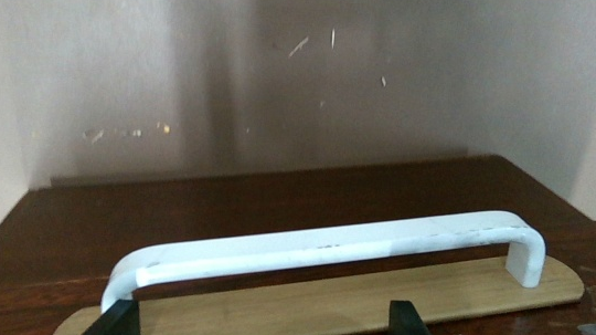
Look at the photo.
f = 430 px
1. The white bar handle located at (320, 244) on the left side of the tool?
no
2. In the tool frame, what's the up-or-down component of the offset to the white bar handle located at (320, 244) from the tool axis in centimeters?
up by 2.7 centimetres
